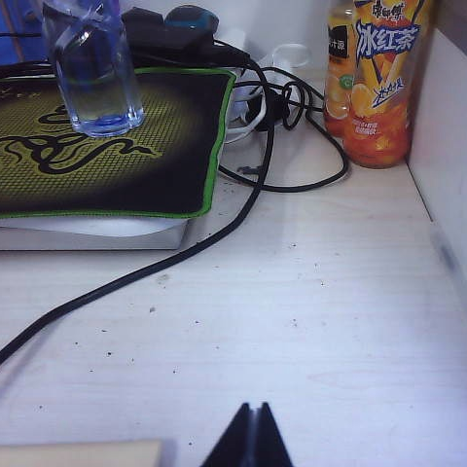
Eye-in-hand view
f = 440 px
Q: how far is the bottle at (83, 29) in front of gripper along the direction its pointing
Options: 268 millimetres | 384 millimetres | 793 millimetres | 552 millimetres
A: 268 millimetres
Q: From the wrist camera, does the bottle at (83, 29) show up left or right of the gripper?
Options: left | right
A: left
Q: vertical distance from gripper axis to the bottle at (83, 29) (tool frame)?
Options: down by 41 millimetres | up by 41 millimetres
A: up by 41 millimetres
